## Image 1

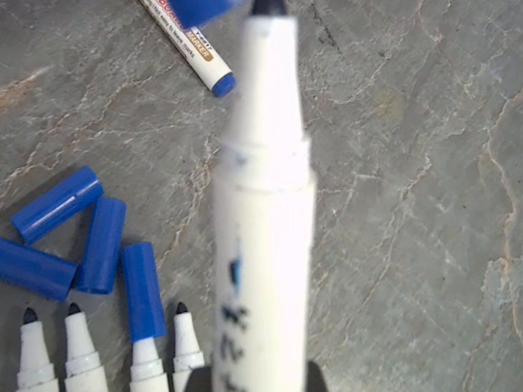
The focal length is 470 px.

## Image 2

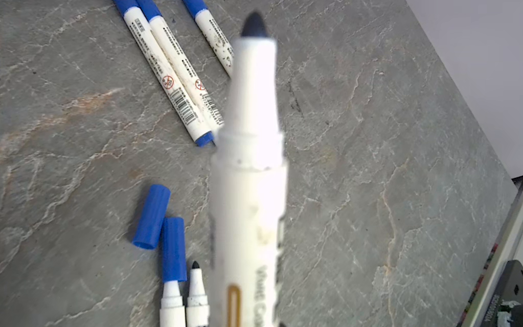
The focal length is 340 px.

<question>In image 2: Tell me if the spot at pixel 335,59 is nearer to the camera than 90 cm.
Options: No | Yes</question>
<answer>Yes</answer>
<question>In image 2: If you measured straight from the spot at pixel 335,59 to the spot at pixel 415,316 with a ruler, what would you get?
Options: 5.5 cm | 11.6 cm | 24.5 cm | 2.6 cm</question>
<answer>24.5 cm</answer>
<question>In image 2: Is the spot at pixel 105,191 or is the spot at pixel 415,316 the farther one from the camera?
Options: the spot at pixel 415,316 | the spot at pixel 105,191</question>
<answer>the spot at pixel 415,316</answer>
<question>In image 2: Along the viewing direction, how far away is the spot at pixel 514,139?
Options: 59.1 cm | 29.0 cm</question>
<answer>59.1 cm</answer>
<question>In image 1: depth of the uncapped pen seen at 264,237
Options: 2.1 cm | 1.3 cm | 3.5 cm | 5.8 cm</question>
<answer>5.8 cm</answer>
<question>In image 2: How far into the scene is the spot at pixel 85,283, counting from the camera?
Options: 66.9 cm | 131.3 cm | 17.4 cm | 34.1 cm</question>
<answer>17.4 cm</answer>
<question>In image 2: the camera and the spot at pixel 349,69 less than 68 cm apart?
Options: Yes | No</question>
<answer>Yes</answer>
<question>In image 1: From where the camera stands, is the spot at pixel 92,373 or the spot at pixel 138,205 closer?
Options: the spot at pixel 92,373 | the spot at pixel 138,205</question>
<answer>the spot at pixel 92,373</answer>
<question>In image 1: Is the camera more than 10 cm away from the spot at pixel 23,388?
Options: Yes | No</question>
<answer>Yes</answer>
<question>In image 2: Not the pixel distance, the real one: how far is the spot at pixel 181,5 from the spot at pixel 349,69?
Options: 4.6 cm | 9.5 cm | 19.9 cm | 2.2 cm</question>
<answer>19.9 cm</answer>
